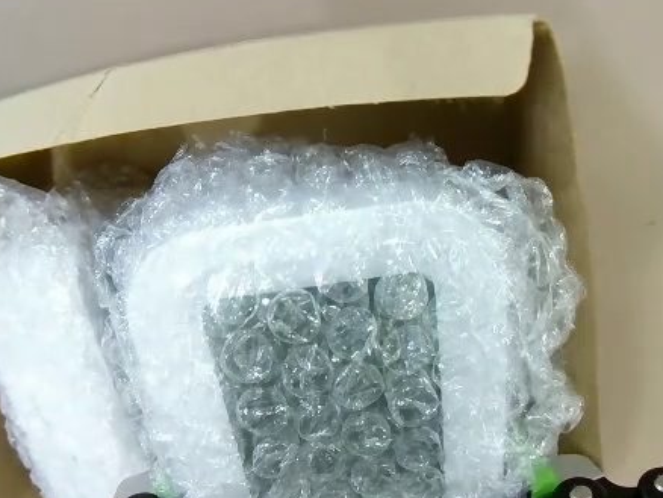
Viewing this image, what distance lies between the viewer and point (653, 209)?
0.17 metres

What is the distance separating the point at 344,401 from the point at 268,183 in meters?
0.04

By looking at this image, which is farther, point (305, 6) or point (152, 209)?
point (305, 6)

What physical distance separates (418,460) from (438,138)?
10.9 centimetres

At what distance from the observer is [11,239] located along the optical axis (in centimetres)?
12.5

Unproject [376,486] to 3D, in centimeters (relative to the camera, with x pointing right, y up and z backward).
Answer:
(0.8, -4.5, -9.8)

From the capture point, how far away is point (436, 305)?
86mm

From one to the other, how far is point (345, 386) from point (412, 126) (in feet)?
0.35

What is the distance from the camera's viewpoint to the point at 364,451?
0.10m

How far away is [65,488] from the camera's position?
148mm

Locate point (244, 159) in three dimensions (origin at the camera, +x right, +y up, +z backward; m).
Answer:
(-0.016, 0.016, -0.097)

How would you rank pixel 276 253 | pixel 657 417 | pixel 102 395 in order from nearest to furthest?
pixel 276 253
pixel 102 395
pixel 657 417

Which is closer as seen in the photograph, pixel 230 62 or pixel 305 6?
pixel 230 62

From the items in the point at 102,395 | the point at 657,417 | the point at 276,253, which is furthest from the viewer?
the point at 657,417

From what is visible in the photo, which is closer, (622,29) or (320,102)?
(320,102)

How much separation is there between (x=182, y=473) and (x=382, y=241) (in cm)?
5.7

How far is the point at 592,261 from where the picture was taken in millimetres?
173

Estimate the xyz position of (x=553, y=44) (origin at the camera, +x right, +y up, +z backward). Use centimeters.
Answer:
(3.8, 3.5, -8.5)

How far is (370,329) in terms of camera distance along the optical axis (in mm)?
87

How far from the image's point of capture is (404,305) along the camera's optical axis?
86 millimetres

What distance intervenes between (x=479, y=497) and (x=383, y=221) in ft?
0.20

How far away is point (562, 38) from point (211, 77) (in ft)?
0.40

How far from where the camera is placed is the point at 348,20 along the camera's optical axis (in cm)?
17.2
